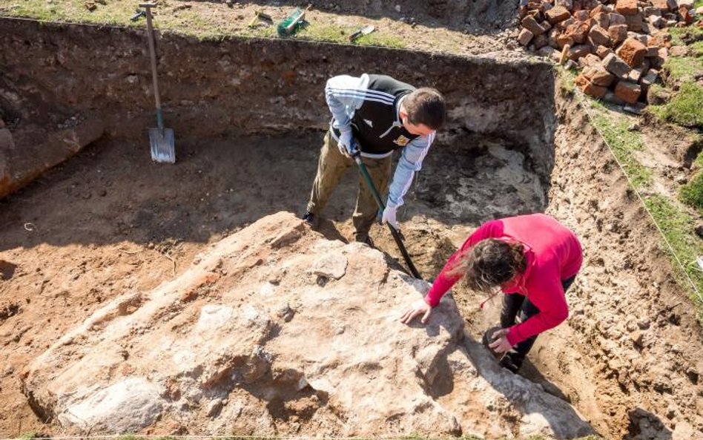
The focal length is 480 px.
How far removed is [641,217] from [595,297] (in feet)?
2.58

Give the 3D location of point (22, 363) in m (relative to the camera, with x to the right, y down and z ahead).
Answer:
(-2.64, 1.15, 3.84)

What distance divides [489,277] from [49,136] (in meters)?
5.37

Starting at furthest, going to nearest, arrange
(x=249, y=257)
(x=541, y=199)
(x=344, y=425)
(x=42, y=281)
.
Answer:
(x=541, y=199)
(x=42, y=281)
(x=249, y=257)
(x=344, y=425)

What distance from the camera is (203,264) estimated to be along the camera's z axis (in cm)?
382

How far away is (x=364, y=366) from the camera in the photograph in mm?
3029

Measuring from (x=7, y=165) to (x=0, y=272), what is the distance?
1300mm

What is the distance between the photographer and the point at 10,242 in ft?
16.0

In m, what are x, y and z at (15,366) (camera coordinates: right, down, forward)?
(-2.67, 1.17, 3.80)

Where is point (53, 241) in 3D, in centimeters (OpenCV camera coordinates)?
(-306, 22, 491)

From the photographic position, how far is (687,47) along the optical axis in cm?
548

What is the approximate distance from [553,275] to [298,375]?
1624 millimetres

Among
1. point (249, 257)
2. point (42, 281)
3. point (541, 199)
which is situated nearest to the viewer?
point (249, 257)

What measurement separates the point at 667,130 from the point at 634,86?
2.27 ft

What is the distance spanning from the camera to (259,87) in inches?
231

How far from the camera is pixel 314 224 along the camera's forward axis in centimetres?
490

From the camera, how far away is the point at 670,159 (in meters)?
4.51

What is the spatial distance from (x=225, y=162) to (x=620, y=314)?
14.5 ft

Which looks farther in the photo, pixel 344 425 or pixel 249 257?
pixel 249 257

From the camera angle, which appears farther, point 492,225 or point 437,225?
point 437,225

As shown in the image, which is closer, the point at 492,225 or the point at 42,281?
the point at 492,225

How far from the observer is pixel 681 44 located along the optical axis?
18.4ft

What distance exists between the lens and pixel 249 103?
5957 millimetres
